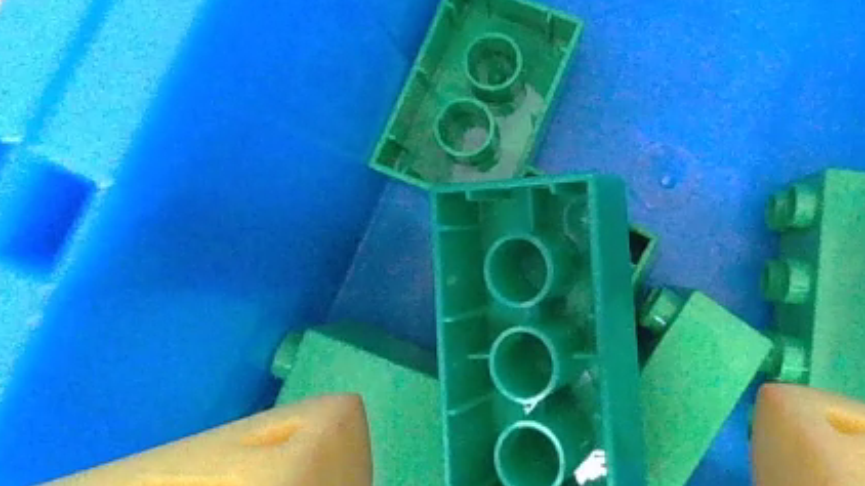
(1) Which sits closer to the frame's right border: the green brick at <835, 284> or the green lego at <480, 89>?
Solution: the green brick
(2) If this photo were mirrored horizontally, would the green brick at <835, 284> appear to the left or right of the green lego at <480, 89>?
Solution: left
